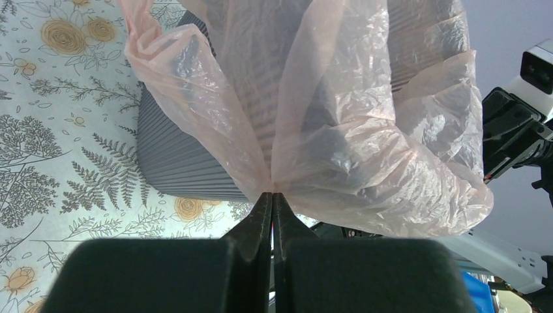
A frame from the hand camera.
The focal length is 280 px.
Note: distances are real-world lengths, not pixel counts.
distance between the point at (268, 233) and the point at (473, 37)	84.5 centimetres.
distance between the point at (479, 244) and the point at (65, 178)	64.0 centimetres.
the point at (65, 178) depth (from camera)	28.7 centimetres.
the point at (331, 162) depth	13.4 centimetres.
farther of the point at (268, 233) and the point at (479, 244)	The point at (479, 244).
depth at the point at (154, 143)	29.0 centimetres.
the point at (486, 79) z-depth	69.3 centimetres.
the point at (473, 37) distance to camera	69.2 centimetres.
